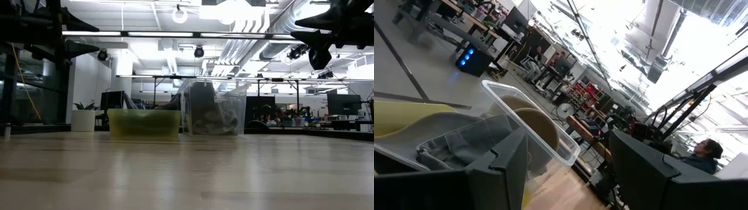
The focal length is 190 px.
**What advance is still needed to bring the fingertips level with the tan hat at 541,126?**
0.289 meters

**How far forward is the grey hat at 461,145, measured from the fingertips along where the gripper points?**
0.184 meters

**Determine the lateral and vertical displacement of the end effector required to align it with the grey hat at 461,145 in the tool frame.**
0.183 meters to the left, 0.117 meters down

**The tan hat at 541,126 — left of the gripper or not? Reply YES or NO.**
YES

